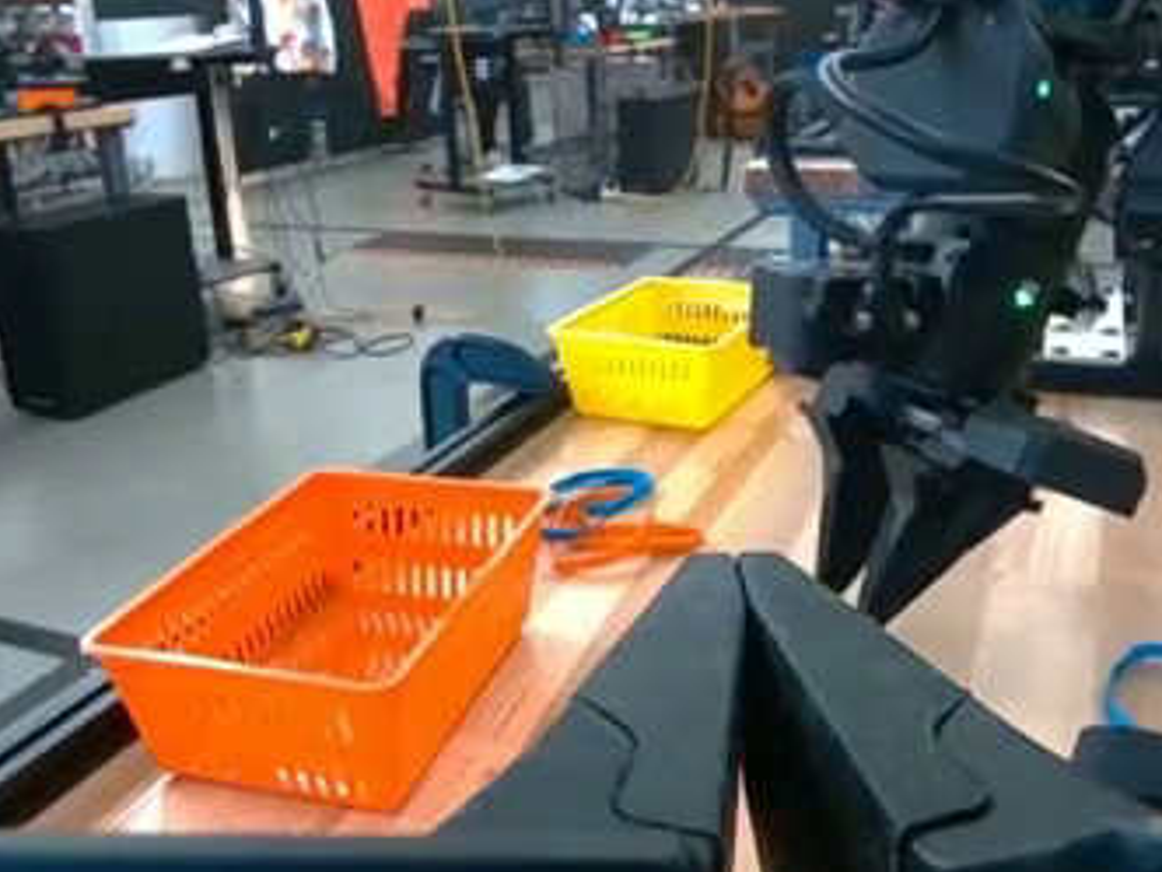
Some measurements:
Quick one: is the red-orange basket at (x=271, y=684) under 30 cm wide?
=> Yes
Which is closer: the yellow basket at (x=659, y=355), the red-orange basket at (x=271, y=684)?
=> The red-orange basket
